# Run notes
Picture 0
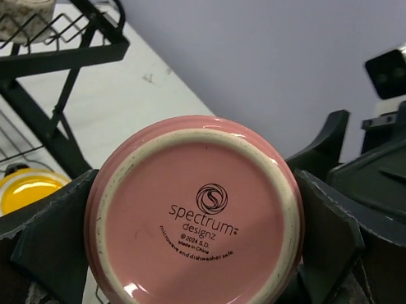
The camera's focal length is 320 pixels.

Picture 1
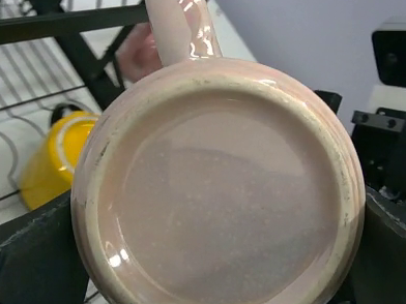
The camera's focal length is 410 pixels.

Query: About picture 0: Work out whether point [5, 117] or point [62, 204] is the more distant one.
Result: point [5, 117]
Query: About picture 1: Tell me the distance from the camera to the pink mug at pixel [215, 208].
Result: 4.5 inches
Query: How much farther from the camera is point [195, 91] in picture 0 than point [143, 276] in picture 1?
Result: 28.8 inches
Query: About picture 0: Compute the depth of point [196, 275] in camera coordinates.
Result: 4.7 inches
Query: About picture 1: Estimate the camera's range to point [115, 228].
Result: 4.6 inches
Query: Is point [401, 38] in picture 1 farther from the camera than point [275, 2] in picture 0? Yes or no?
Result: no
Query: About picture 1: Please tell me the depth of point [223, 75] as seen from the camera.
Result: 4.2 inches
